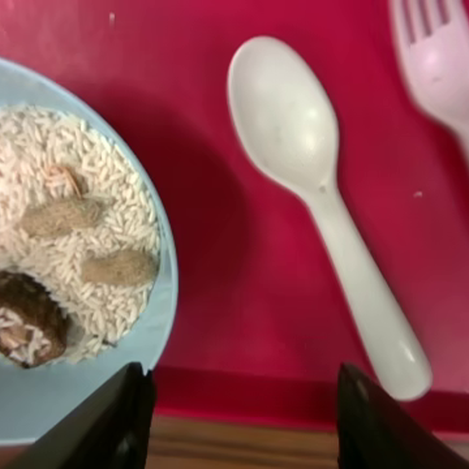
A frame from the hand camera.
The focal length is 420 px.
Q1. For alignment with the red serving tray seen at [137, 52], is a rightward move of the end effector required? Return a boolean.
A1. False

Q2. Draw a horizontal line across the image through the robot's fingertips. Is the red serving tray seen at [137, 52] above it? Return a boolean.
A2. True.

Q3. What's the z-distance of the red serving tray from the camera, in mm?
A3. 145 millimeters from the camera.

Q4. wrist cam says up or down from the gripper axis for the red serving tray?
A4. Move up in the image.

